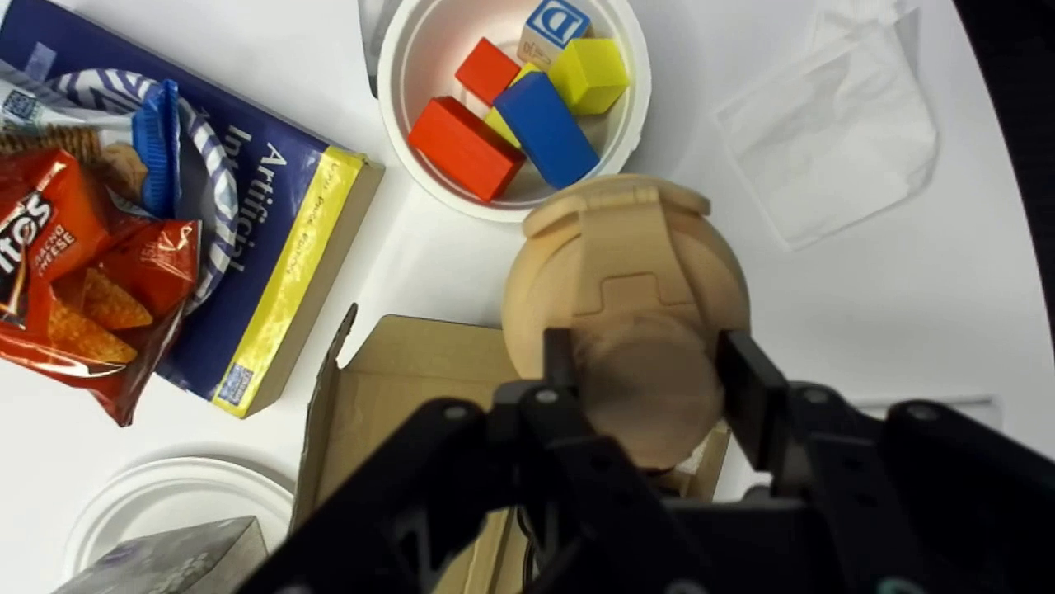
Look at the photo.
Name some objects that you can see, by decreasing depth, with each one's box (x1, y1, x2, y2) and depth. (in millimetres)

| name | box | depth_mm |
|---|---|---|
| white plate | [63, 457, 293, 580] | 441 |
| blue book | [0, 0, 382, 417] | 369 |
| red wooden block | [455, 38, 520, 106] | 357 |
| white bowl | [378, 0, 651, 222] | 352 |
| white plate | [49, 68, 238, 314] | 352 |
| red wooden block | [407, 97, 526, 202] | 338 |
| blue wooden block | [494, 72, 599, 188] | 336 |
| yellow wooden block | [548, 39, 630, 116] | 334 |
| cardboard box | [293, 307, 728, 594] | 334 |
| blue snack bag | [0, 62, 181, 219] | 316 |
| red Doritos bag | [0, 150, 199, 426] | 304 |

